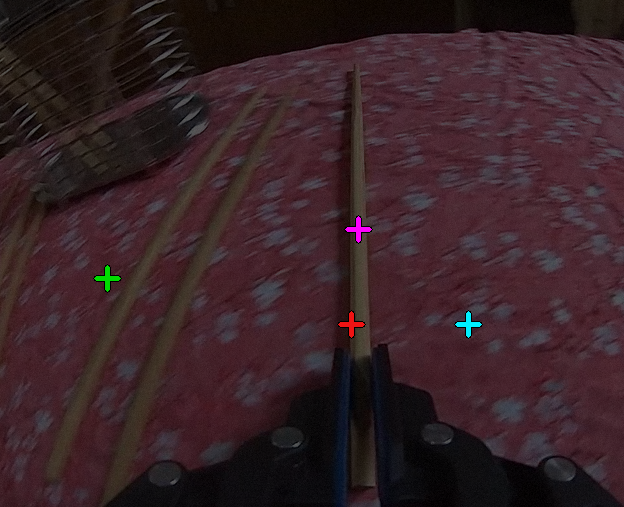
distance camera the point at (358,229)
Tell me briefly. Depth: 163 millimetres.
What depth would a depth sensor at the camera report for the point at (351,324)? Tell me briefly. Around 137 millimetres.
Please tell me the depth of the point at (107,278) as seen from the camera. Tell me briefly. Approximately 179 millimetres.
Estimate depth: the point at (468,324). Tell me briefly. 128 millimetres.
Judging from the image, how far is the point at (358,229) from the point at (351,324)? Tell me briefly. About 43 millimetres, straight-line.
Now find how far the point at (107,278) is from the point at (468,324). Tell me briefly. Approximately 165 millimetres.
